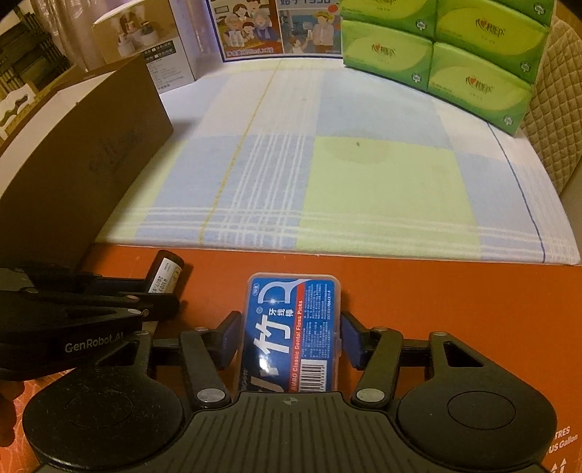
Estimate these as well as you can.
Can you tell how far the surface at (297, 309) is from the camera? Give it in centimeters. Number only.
13.1
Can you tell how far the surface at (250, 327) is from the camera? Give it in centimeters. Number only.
12.9
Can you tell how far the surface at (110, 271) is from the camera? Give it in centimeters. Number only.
21.0
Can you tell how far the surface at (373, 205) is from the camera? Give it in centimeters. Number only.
21.1
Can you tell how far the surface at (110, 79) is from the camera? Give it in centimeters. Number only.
17.8
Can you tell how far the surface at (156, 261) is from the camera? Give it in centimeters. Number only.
18.3
